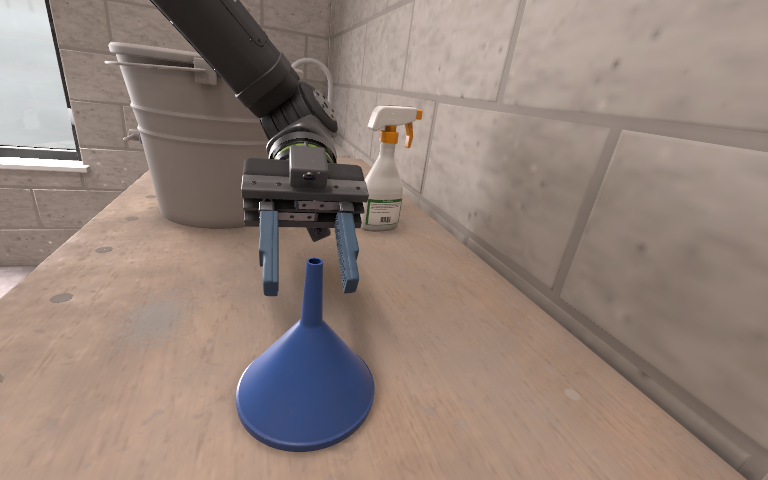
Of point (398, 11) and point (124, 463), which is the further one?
point (398, 11)

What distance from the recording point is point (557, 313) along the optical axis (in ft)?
1.52

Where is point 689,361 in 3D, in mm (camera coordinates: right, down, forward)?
(278, 111, 320)

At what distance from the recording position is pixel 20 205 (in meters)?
1.81

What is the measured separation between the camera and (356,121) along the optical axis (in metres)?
1.41

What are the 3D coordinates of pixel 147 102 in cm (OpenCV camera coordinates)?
(-33.3, -19.4, 49.5)

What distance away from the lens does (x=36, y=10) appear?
2.77 meters

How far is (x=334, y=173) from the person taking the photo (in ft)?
1.10

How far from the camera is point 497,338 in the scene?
406 millimetres

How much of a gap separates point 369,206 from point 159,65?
1.180 feet

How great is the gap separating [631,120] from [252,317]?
45.6 cm

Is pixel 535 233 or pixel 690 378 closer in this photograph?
pixel 690 378

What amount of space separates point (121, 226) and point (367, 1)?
1.15 meters

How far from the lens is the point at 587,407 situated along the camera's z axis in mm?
326

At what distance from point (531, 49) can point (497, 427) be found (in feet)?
1.61

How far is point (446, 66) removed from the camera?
0.73m

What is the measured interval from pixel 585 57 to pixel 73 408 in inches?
23.79

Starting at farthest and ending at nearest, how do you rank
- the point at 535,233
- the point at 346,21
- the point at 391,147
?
the point at 346,21 → the point at 391,147 → the point at 535,233

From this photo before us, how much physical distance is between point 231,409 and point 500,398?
232 mm

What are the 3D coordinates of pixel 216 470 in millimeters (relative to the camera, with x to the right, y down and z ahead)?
(-111, 153, 234)

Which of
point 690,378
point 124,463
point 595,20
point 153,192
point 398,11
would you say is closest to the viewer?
point 124,463

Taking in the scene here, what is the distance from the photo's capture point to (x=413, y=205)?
33.63 inches

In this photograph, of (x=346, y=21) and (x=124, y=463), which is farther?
(x=346, y=21)
